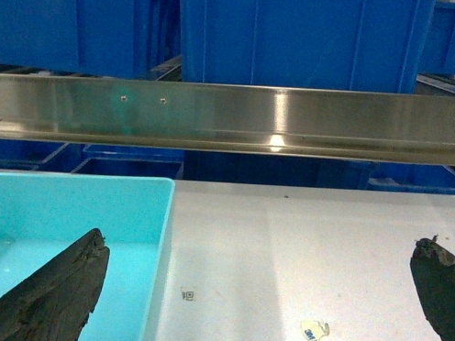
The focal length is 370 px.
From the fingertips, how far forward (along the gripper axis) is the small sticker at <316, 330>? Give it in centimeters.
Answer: About 16.3 cm along the axis.
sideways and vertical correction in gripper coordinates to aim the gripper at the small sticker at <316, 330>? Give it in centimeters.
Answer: The gripper should go 7.9 cm right and 26.8 cm down.
